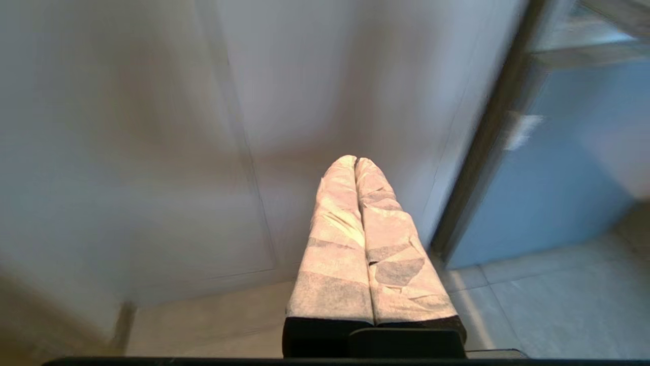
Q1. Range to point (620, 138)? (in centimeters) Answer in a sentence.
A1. From where the picture was taken, point (620, 138) is about 78.3 cm away.

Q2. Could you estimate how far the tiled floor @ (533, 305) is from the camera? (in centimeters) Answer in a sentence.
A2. The tiled floor @ (533, 305) appears at a camera distance of 109.1 cm.

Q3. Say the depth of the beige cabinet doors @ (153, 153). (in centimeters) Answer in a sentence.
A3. The z-distance from the camera to the beige cabinet doors @ (153, 153) is 64.1 cm.

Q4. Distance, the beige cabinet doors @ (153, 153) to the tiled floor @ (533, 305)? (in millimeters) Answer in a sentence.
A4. Taking depth into account, the beige cabinet doors @ (153, 153) and the tiled floor @ (533, 305) are 1206 mm apart.

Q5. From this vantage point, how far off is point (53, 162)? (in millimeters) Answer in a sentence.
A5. From where the picture was taken, point (53, 162) is about 605 mm away.

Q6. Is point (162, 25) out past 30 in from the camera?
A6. No

